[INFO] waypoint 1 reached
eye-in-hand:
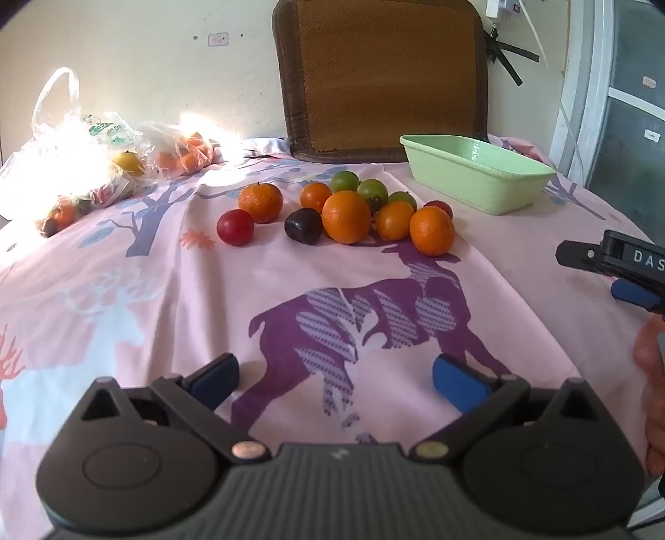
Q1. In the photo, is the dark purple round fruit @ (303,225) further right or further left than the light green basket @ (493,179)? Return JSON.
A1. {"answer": "left"}

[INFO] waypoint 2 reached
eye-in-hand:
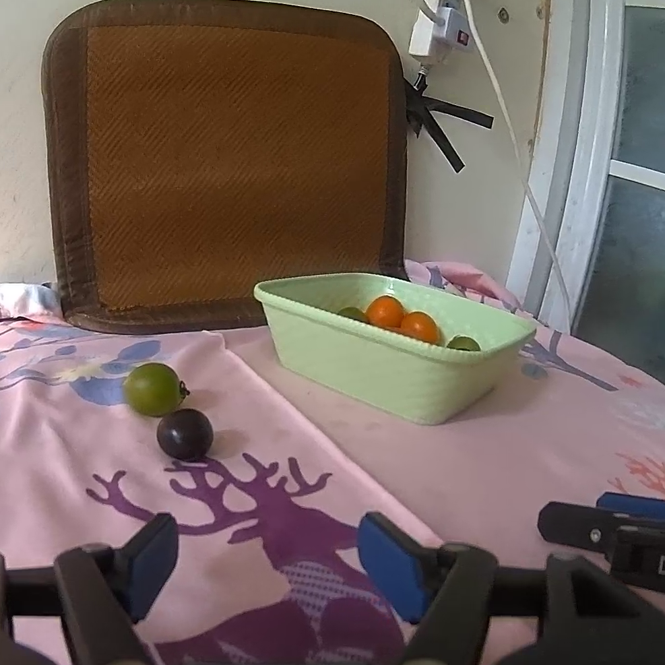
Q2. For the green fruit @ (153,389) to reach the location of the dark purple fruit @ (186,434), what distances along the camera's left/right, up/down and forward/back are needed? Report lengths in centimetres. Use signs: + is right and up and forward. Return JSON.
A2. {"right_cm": 2.4, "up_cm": -2.2, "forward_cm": -3.1}

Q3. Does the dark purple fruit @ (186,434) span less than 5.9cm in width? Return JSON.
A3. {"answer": true}

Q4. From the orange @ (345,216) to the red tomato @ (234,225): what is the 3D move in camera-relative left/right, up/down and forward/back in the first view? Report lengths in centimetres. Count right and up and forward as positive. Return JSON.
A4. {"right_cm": -8.5, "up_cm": -0.4, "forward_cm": 0.4}

